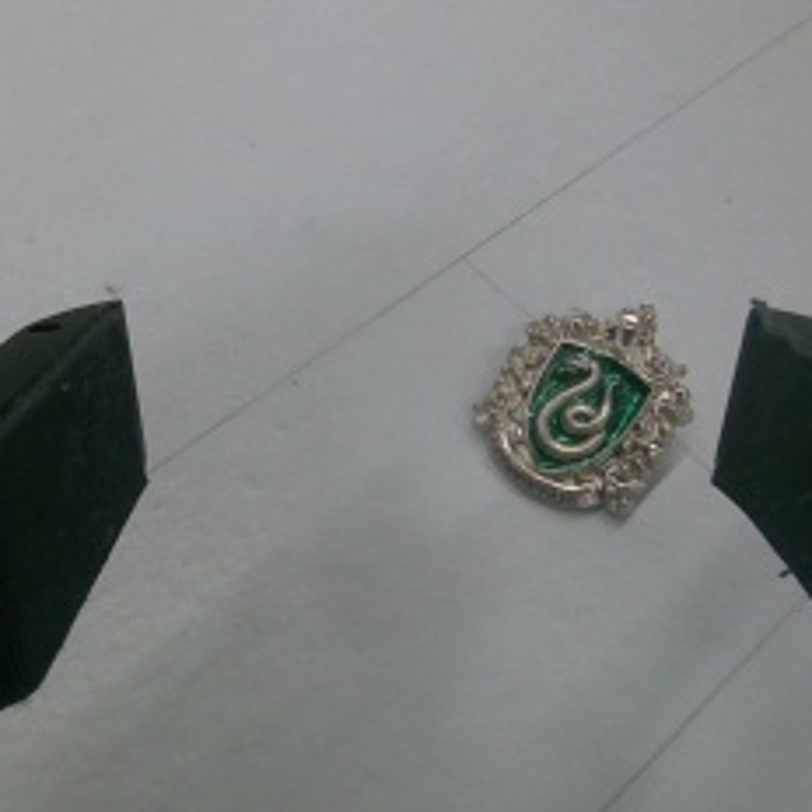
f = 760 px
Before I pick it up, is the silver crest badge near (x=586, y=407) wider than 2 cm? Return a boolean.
true
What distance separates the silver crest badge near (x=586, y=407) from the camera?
13.6 cm
